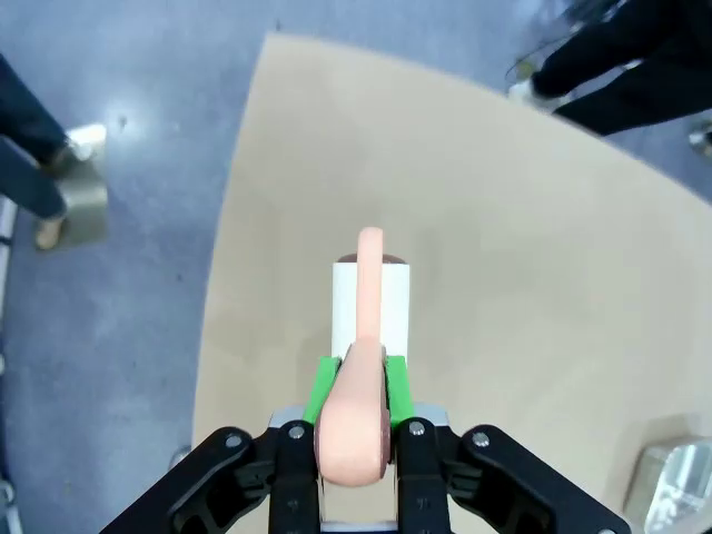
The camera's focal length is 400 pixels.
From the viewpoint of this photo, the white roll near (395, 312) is 8 in away.
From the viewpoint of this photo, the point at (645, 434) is 16 in away.
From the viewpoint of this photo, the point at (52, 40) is 40 in away.
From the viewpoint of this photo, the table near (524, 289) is 14 in away.
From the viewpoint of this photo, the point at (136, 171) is 43 in away.
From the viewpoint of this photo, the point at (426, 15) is 52 in away.
